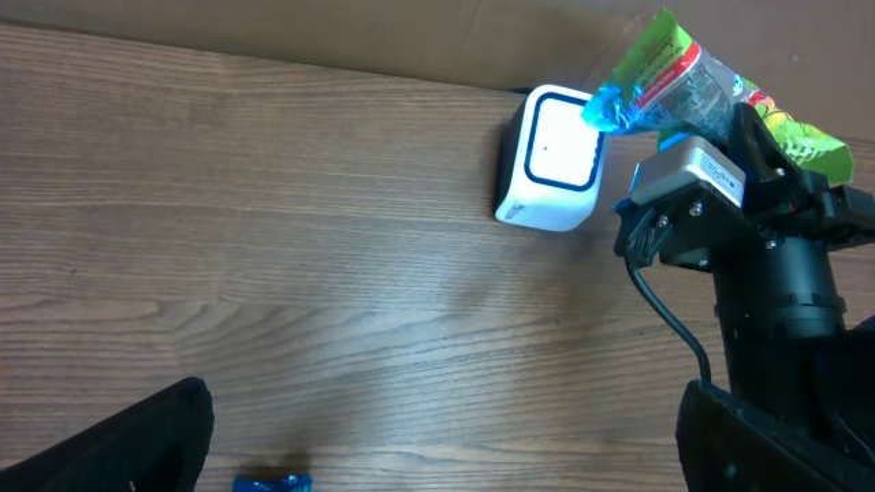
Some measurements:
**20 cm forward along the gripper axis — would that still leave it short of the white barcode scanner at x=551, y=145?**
yes

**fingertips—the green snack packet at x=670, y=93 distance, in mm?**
275

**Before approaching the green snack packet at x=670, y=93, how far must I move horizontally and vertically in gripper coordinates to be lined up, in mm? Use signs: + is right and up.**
(149, 36)

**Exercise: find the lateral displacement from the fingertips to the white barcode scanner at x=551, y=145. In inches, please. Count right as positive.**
4.1

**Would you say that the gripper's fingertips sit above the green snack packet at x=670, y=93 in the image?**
no

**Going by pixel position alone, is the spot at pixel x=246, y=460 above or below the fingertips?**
below

